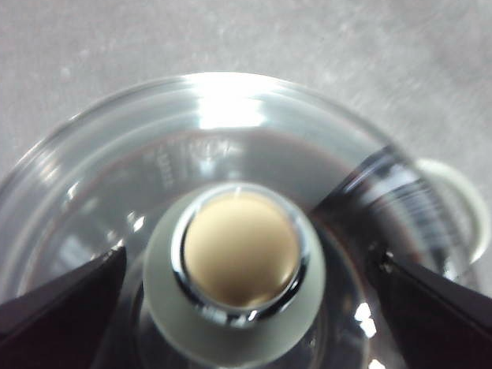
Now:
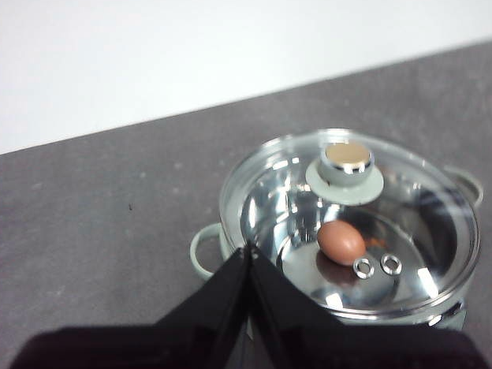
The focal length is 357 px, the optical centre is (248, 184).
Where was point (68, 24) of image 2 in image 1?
out of view
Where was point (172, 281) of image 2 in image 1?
out of view
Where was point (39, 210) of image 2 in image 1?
out of view
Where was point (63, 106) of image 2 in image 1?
out of view
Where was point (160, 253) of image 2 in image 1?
out of view
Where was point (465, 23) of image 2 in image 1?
out of view
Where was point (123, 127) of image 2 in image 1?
out of view
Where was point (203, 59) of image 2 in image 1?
out of view
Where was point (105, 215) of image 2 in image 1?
out of view
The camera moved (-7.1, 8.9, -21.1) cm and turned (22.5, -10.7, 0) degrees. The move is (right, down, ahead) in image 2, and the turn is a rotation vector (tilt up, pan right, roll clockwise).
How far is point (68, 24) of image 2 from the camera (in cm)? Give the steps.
Match in image 1: out of view, so can't triangulate
Estimated depth ≈ 63.4 cm
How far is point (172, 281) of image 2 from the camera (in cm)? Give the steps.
Match in image 1: out of view, so can't triangulate
Estimated depth ≈ 46.1 cm
